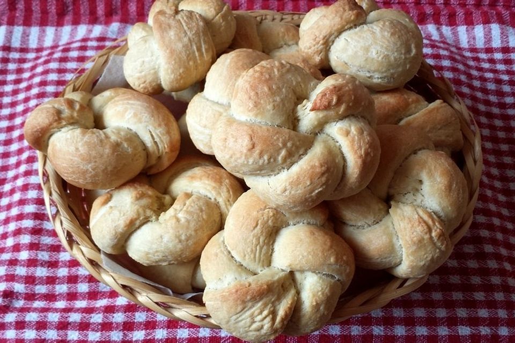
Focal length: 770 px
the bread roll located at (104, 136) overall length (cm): 9.3
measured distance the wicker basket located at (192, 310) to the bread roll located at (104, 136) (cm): 11.5
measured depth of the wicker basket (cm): 43.8
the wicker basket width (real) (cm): 26.3
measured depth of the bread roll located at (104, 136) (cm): 45.6
